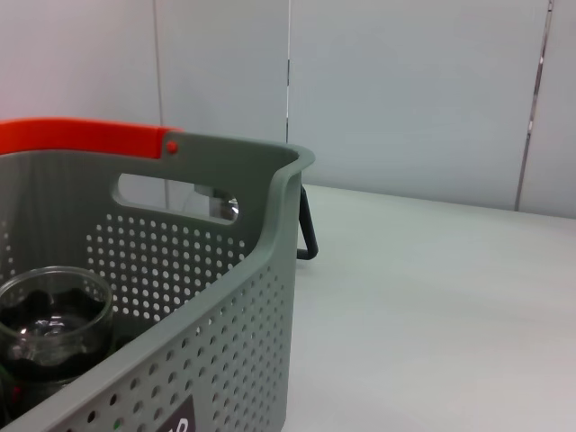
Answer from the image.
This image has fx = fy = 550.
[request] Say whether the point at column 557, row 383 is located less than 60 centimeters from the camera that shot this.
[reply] yes
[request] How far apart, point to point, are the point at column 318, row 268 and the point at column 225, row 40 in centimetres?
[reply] 38.3
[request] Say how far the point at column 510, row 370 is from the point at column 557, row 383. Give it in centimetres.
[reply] 3.5
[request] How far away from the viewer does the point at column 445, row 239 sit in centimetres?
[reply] 72.5
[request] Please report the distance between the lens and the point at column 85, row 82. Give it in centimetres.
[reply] 49.3
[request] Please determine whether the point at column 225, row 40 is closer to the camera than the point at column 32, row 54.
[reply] no
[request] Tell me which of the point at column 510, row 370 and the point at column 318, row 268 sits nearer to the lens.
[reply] point at column 510, row 370
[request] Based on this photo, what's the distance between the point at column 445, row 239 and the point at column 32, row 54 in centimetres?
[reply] 52.6
